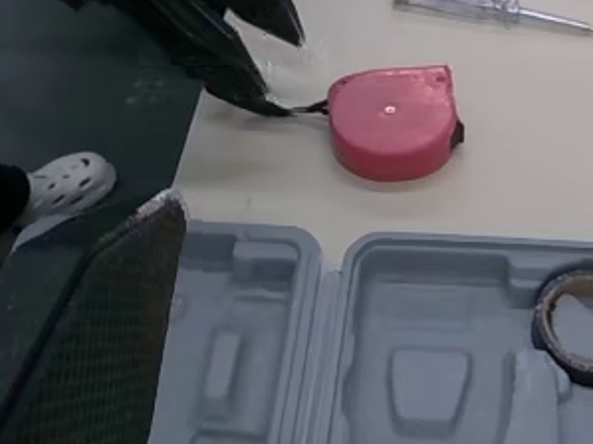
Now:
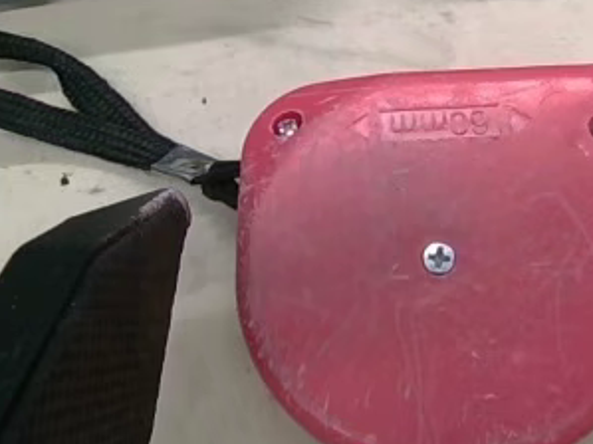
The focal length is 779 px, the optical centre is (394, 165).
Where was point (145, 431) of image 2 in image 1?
on the gripper
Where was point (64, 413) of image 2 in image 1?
on the gripper
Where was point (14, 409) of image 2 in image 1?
on the gripper
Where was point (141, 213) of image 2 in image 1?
on the gripper
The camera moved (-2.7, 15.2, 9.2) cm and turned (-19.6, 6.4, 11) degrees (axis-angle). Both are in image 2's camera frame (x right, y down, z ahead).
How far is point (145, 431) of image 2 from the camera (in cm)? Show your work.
In image 1: it moves with the camera, so can't triangulate
Estimated depth ≈ 8.3 cm
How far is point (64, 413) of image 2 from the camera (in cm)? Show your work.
In image 1: it moves with the camera, so can't triangulate
Estimated depth ≈ 6.5 cm
